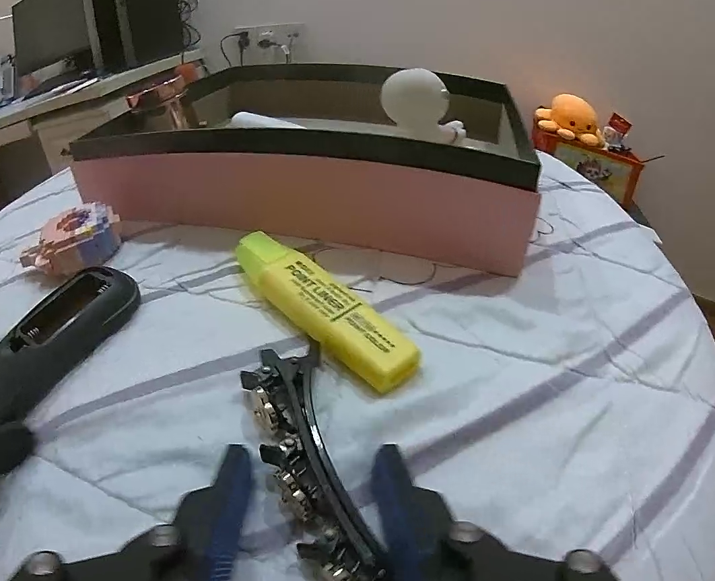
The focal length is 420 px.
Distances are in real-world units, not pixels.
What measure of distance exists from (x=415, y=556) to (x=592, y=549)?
68 millimetres

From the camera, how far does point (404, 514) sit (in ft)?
0.26

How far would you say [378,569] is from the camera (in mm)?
81

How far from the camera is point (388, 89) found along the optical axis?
0.26 meters

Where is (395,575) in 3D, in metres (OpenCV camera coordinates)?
(0.010, 0.063, 0.078)

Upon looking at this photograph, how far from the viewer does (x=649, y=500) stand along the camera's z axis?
101 mm

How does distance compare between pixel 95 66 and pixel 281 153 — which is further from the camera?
pixel 95 66

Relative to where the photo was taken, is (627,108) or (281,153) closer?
(281,153)

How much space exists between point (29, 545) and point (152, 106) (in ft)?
0.91

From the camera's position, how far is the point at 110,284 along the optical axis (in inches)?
6.38

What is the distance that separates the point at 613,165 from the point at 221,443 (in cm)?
124.3

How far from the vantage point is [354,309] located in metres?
0.15

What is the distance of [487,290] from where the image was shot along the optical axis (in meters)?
0.18

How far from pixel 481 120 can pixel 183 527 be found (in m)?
0.38

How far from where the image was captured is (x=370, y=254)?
20.3 cm

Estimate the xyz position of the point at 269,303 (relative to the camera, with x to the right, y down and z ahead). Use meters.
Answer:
(-0.037, 0.005, 0.173)

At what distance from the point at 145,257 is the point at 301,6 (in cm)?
126.3

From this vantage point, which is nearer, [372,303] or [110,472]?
[110,472]

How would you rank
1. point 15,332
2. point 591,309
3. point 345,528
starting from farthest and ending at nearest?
point 591,309 > point 15,332 > point 345,528

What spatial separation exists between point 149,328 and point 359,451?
0.339 feet

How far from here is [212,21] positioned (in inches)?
45.25

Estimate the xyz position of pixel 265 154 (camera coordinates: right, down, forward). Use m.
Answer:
(-0.043, -0.067, 0.193)

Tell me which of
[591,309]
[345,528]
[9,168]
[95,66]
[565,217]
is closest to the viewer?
[345,528]
